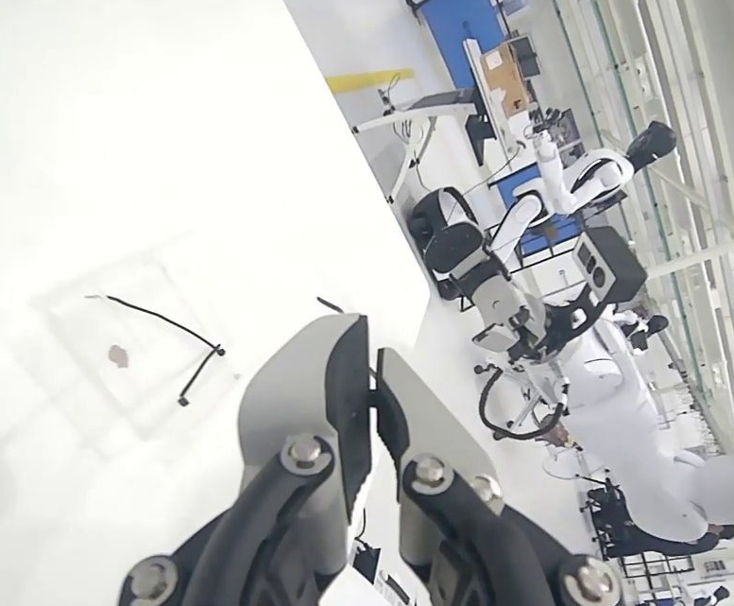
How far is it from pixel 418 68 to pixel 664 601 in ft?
20.27

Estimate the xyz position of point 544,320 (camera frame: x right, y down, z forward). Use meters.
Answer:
(0.174, 0.017, 0.441)

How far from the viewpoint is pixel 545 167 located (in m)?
2.32

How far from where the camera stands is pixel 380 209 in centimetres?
72.1

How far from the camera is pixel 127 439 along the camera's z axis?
0.24m

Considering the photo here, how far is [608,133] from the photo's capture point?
554.1 cm

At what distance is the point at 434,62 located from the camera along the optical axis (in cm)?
506.2

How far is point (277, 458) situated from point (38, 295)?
21.4 cm

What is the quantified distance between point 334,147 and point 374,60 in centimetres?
317.8

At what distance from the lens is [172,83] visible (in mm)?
390

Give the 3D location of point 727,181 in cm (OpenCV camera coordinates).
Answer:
(408.2, -138.0, 507.8)

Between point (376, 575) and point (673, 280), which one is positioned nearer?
point (376, 575)

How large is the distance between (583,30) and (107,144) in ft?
20.61

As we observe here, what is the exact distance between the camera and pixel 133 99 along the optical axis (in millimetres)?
344

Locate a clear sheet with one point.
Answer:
(135, 391)

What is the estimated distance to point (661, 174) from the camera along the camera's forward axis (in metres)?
5.26

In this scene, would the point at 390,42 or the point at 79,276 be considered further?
the point at 390,42

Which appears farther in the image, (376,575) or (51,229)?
(376,575)
